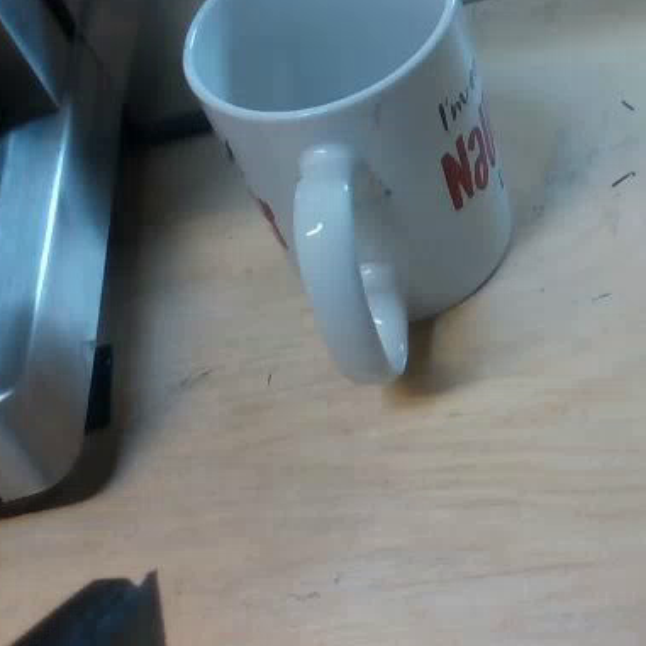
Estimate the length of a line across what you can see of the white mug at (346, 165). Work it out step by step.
Actual span ≈ 7.5 cm
Edges: (250, 189), (491, 131)
Span in the image = sqrt((491 - 250)^2 + (189 - 131)^2) = 248 px
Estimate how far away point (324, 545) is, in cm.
31.1
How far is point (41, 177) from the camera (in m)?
0.352
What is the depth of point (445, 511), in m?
0.308
